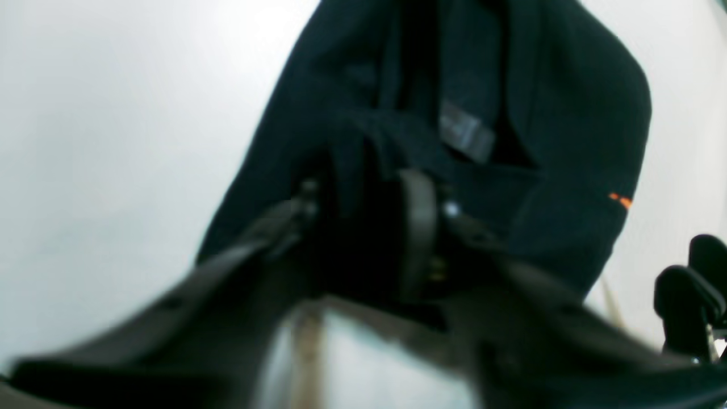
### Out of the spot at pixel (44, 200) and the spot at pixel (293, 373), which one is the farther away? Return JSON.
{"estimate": "spot at pixel (293, 373)"}

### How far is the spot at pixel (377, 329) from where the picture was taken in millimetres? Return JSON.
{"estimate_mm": 176}

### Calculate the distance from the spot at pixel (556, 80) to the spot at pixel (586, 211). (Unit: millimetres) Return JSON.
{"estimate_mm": 90}

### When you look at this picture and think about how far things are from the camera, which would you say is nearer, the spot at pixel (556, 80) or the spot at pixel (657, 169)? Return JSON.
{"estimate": "spot at pixel (556, 80)"}

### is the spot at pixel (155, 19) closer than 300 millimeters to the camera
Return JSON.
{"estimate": true}

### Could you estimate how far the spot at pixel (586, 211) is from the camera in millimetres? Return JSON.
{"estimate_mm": 212}

